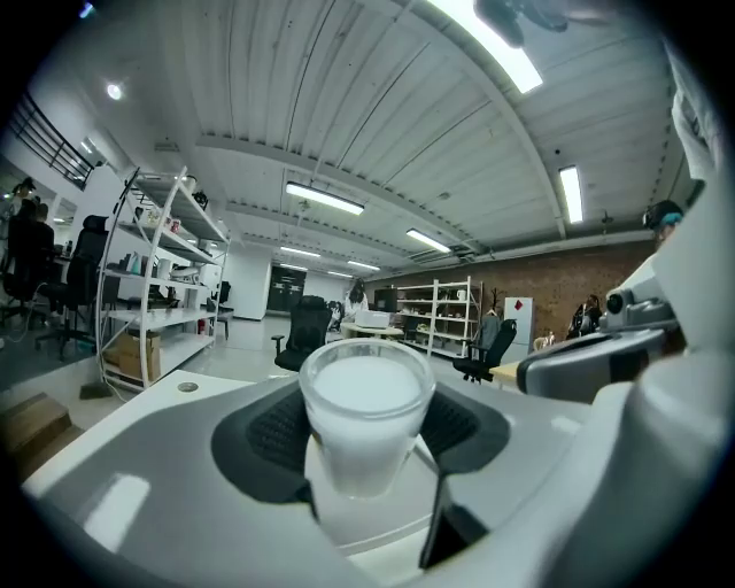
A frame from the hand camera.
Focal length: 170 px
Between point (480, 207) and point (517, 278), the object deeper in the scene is point (517, 278).
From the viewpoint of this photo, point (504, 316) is 2.41 m away.
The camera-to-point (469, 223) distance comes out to 2.56 m.
